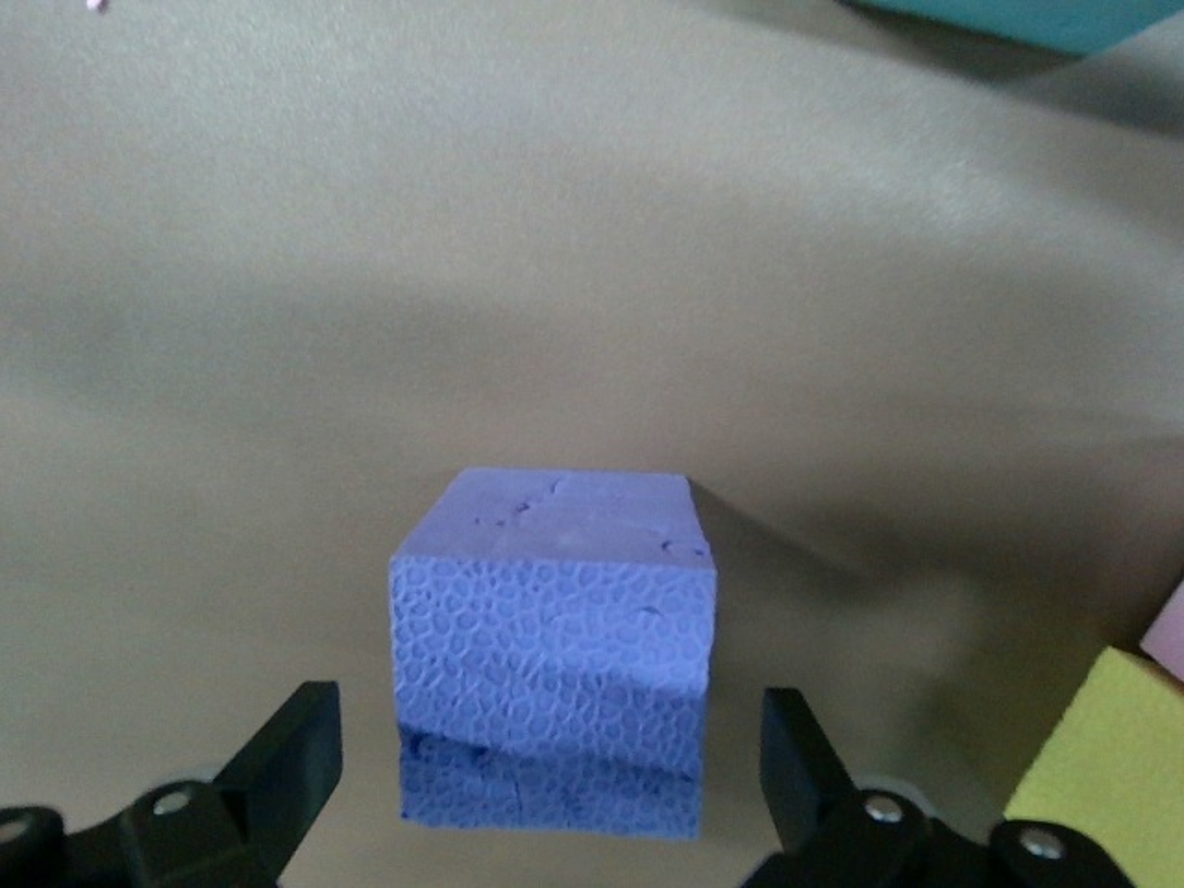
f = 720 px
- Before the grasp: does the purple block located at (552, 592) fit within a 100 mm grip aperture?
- yes
